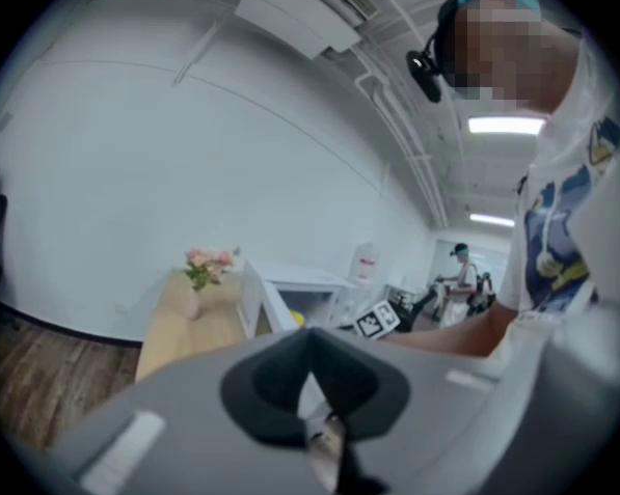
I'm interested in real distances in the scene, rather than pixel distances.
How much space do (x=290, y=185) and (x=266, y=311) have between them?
1232 mm

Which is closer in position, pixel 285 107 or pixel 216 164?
pixel 216 164

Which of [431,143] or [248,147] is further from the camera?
[431,143]

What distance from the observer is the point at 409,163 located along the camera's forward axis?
6.946 feet

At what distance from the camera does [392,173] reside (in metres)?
2.477

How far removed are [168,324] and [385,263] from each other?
9.931ft

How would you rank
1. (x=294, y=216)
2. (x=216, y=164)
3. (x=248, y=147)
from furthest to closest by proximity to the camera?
(x=294, y=216) > (x=248, y=147) > (x=216, y=164)

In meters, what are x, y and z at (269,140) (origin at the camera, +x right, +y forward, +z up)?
(-0.333, 1.139, 0.894)

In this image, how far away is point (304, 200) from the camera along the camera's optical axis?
1.461 m

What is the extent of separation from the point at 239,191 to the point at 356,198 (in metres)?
1.446

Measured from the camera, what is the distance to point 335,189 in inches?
66.47

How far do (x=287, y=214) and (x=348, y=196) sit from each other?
34.80 inches

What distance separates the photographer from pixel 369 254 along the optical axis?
1.956m

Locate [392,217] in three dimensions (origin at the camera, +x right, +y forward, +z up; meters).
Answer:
(1.486, 2.639, 0.550)

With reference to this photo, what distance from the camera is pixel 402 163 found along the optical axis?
2.692m

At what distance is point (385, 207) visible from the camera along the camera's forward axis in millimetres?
2447

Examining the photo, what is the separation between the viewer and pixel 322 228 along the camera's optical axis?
165.7 cm

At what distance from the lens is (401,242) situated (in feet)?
10.008

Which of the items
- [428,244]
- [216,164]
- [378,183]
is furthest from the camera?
[428,244]

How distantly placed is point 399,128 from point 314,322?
7.747 ft

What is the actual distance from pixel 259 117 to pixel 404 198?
2.991 m

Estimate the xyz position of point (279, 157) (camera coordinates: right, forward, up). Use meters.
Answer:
(-0.255, 1.226, 0.777)
